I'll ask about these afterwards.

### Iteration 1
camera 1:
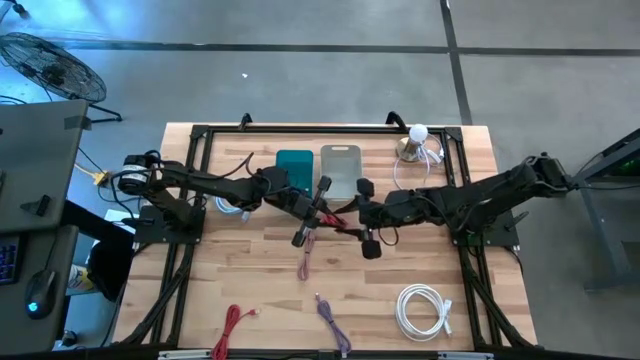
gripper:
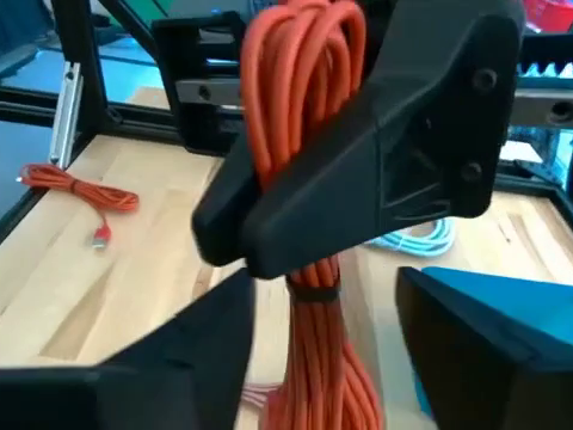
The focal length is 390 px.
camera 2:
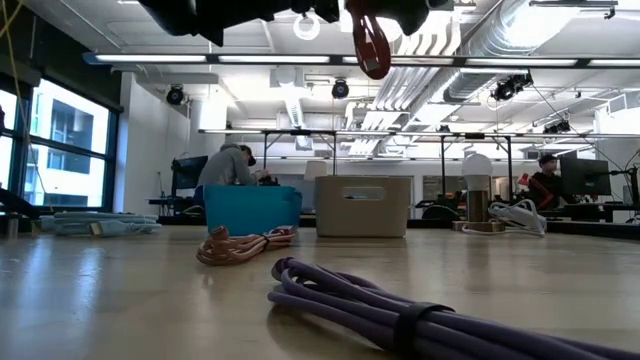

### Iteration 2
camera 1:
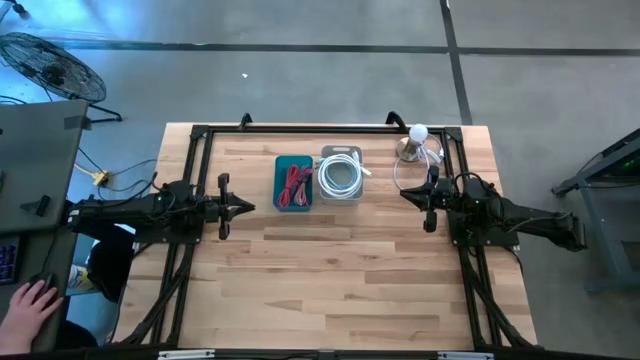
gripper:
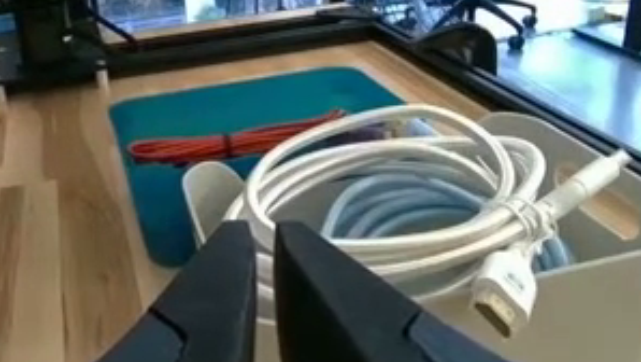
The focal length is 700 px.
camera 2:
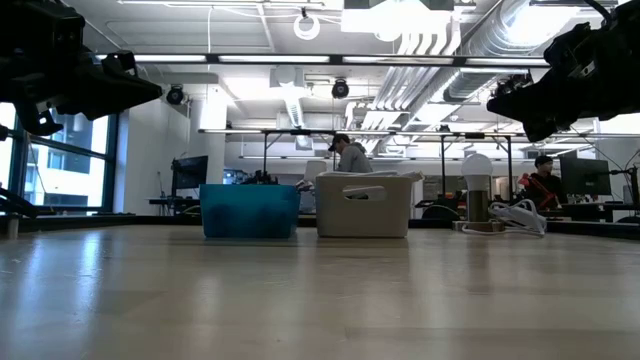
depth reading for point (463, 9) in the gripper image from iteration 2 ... 351.8 centimetres
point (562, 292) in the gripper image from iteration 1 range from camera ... 37.2 centimetres
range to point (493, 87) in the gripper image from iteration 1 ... 8.7 centimetres
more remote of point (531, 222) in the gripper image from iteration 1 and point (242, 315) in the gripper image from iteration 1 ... Point (531, 222) in the gripper image from iteration 1
